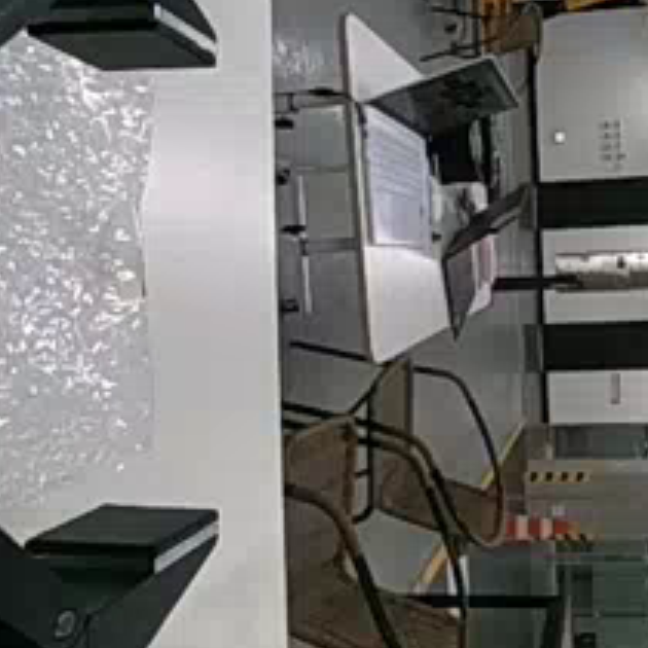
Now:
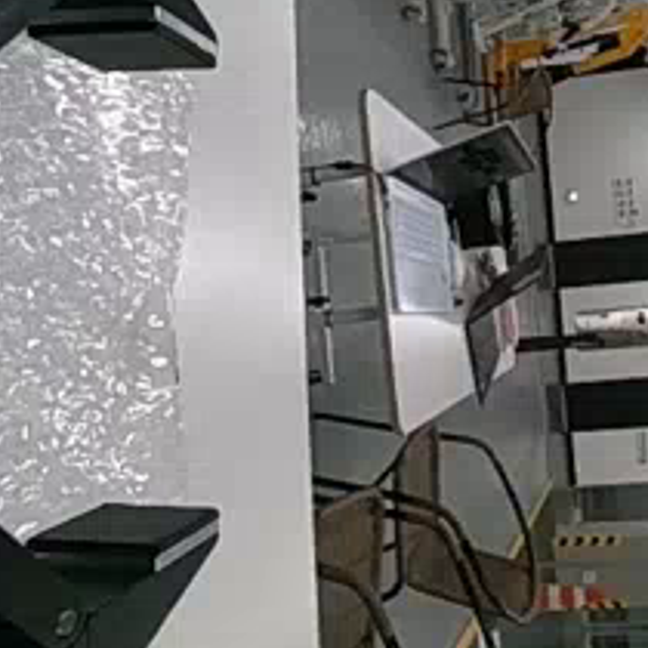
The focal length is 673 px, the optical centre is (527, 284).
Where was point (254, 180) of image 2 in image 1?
[225, 101]
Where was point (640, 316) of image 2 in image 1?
[620, 260]
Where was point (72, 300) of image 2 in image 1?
[37, 210]
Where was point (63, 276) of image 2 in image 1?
[28, 185]
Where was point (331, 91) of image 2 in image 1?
[314, 14]
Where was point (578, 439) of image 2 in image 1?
[553, 379]
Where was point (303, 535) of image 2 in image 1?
[270, 450]
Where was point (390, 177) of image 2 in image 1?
[369, 107]
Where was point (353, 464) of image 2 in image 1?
[328, 390]
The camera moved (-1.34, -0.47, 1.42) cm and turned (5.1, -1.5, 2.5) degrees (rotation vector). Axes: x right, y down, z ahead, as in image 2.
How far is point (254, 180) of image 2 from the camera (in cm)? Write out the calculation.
In image 1: (225, 101)
Lens distortion: small
Without the rotation = (225, 101) rotated by (-5.1, 1.5, -2.5) degrees = (245, 178)
Parallax in x = 245 − 254 = -9 px, too small to triangulate
Estimated depth ≈ 52.7 cm
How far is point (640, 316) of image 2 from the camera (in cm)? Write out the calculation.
In image 1: (620, 260)
Lens distortion: small
Without the rotation = (620, 260) rotated by (-5.1, 1.5, -2.5) degrees = (638, 316)
Parallax in x = 638 − 640 = -2 px, too small to triangulate
Estimated depth ≈ 721.3 cm
